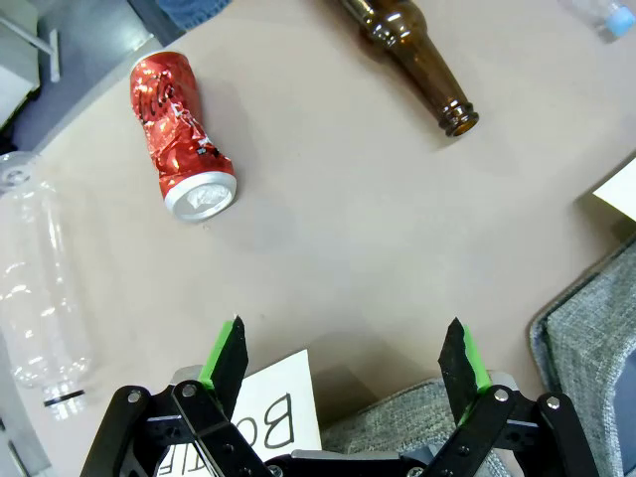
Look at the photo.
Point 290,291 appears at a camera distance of 9.5 inches.
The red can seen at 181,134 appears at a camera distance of 8.7 inches.
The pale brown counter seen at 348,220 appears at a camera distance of 9.3 inches.
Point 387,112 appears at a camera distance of 9.3 inches.
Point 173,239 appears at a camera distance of 10.1 inches.
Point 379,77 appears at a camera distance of 9.5 inches.
